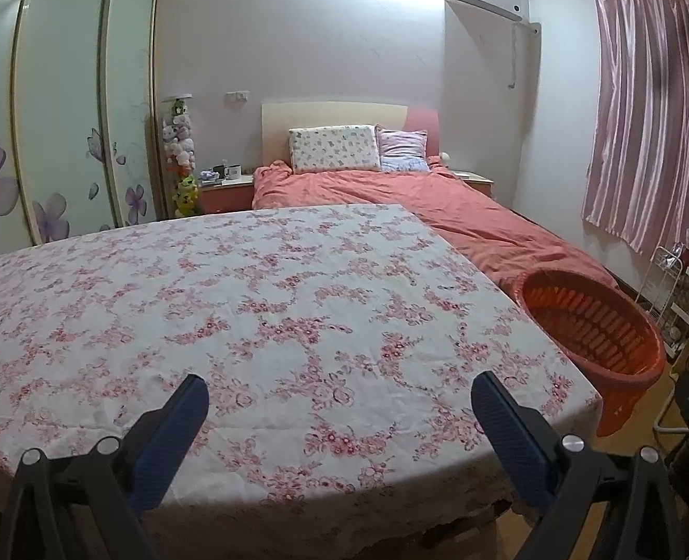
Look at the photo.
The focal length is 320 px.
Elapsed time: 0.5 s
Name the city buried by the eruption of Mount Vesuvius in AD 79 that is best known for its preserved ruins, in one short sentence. The city was Pompeii.
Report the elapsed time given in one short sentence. The elapsed time is 0.5 s.
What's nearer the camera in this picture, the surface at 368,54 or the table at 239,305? the table at 239,305
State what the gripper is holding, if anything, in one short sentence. The gripper is not holding anything.
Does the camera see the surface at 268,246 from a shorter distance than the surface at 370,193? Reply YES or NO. YES
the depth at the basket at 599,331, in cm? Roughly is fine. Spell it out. forty-four centimetres
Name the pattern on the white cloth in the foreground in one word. Floral
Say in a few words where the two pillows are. On the bed, against the headboard
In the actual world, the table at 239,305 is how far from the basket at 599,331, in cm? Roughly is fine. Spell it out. fifty-nine centimetres
